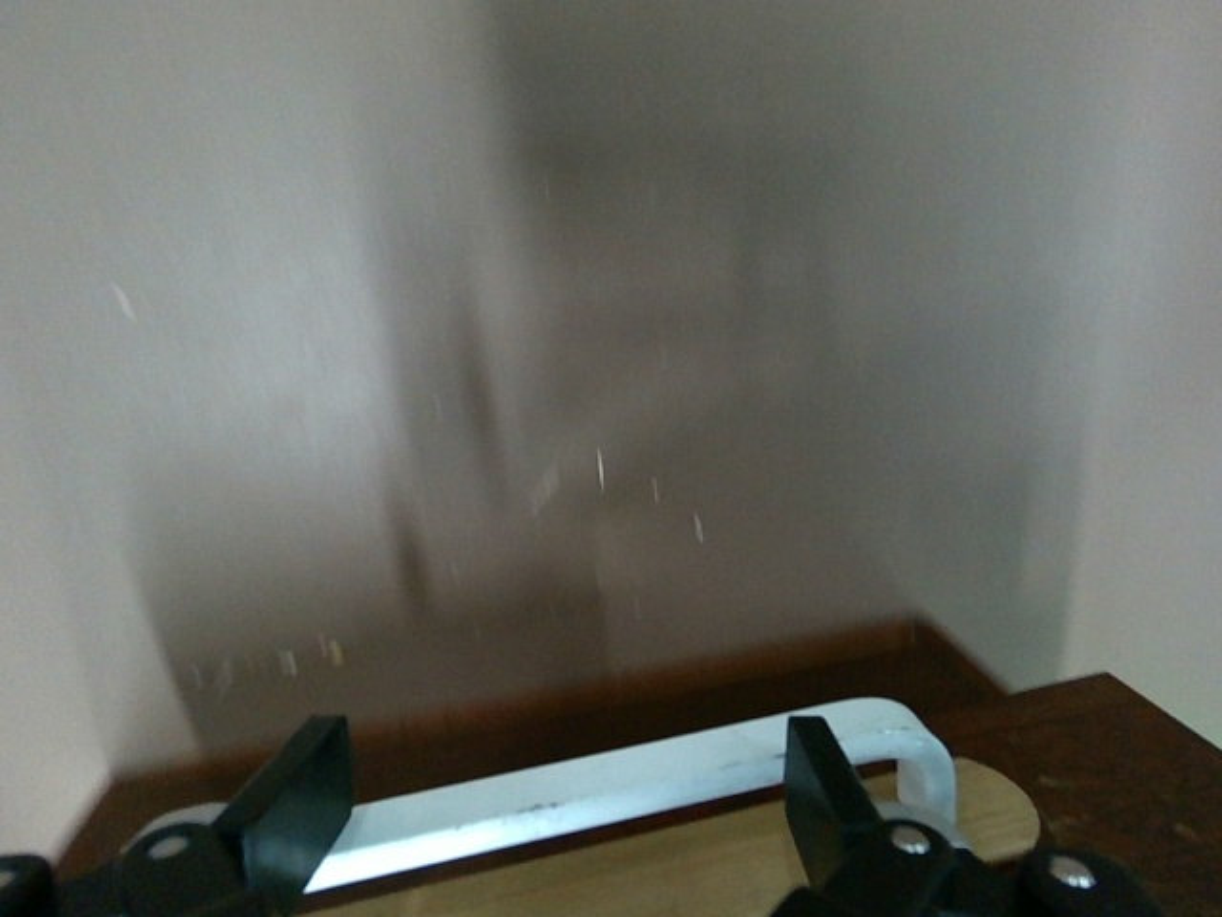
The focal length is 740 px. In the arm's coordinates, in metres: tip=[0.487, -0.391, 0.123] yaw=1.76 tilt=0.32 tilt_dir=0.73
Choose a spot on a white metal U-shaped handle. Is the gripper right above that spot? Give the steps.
White metal U-shaped handle: pixel (631, 784)
Spot straight below the gripper: (570, 746)
Gap right in the picture ~ 0.010 m
Gap up in the picture ~ 0.001 m
Picture right, in the arm's axes = (cos(yaw), sin(yaw)) = (cos(1.76), sin(1.76)) = (-0.188, 0.982)
Picture up, in the arm's axes = (-sin(yaw), cos(yaw)) = (-0.982, -0.188)
Move = gap right * picture right + gap up * picture up = 0.010 * (-0.188, 0.982) + 0.001 * (-0.982, -0.188) = (-0.003, 0.010) m
New position = tip + move = (0.487, -0.391) + (-0.003, 0.010) = (0.484, -0.381) m
Distance to move = sqrt((-0.003)**2 + 0.010**2) = 0.010 m
Lined up (within 0.02 m)? 0.010 < 0.02, so yes
